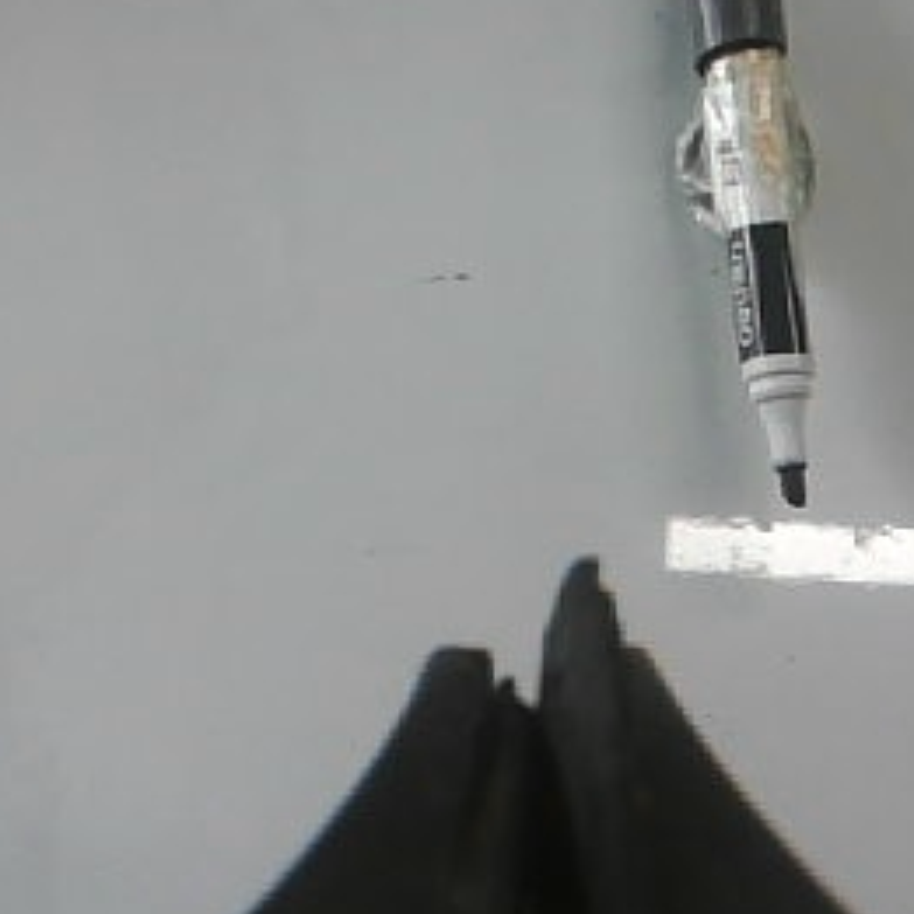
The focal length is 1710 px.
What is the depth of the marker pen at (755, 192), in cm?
38.0
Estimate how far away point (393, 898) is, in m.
0.086
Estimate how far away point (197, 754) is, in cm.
36.0
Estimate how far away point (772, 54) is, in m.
0.361
